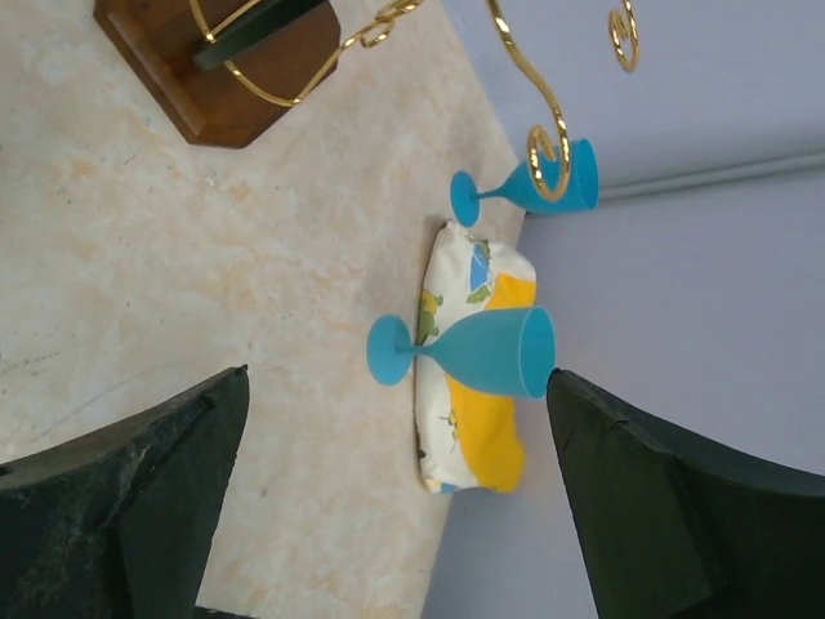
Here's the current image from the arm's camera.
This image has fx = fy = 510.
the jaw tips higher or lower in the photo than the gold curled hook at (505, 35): lower
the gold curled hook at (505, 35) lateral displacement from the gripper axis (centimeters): 4.2 to the right
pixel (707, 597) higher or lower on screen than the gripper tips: lower
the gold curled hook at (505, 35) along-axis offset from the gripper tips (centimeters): 13.4
